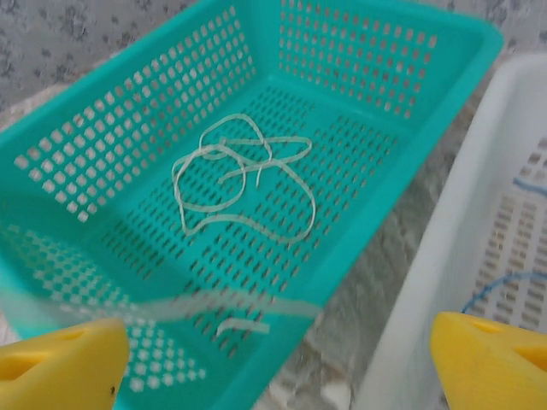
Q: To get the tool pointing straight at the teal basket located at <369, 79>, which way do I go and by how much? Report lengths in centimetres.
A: 9.4 centimetres to the right and 4.5 centimetres up.
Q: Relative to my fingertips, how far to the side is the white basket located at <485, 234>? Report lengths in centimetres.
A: 16.6 centimetres to the right.
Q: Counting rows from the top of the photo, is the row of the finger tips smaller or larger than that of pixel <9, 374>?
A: Smaller.
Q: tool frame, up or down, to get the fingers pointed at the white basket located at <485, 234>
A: Down.
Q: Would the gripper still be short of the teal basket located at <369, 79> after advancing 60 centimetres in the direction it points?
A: No.
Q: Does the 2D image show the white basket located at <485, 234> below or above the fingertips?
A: Above.
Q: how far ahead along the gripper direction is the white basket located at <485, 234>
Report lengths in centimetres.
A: 15.7 centimetres.
